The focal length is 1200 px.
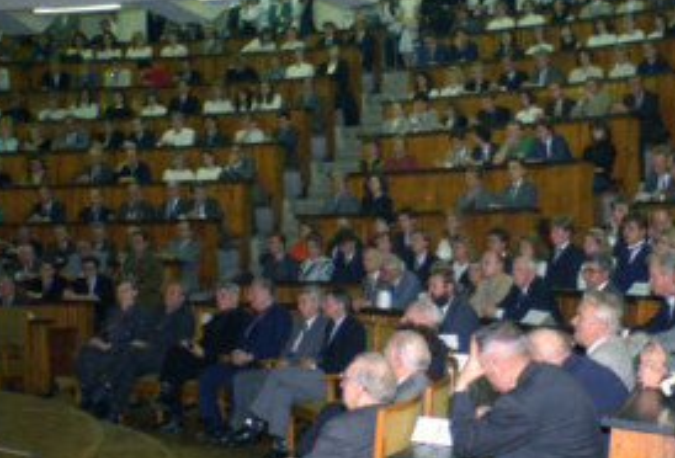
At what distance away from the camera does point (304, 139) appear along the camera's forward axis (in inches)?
489

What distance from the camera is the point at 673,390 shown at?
4.36 meters

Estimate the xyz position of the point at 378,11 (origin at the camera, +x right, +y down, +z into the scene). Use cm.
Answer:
(55, -291, 1596)

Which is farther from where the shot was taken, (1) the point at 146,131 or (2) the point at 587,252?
(1) the point at 146,131

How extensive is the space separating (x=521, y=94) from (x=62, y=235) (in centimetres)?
448

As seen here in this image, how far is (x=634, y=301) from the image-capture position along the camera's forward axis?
23.9 ft

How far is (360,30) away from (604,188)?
5.34 meters

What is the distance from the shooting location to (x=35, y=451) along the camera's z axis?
235 inches

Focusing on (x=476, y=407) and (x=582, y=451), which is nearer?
(x=582, y=451)

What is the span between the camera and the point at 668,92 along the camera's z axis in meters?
10.2

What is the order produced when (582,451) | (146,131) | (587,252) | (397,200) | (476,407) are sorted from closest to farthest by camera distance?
(582,451), (476,407), (587,252), (397,200), (146,131)

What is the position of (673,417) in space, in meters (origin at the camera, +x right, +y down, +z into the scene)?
(1.06, 0.60, 3.74)

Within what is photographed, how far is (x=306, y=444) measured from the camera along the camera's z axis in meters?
4.75

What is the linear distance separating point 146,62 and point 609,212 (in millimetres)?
7583

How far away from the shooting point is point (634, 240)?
7.93 metres

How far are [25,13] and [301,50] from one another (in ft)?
11.2

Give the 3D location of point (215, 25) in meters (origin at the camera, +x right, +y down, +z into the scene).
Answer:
(-1.61, -2.71, 16.13)

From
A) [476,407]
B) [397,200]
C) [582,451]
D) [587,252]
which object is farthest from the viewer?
[397,200]

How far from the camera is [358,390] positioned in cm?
432

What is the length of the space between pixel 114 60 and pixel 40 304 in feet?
18.5

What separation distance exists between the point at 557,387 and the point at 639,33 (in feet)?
26.6

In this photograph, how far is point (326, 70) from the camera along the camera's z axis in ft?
43.6

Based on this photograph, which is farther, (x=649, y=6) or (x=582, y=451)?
(x=649, y=6)
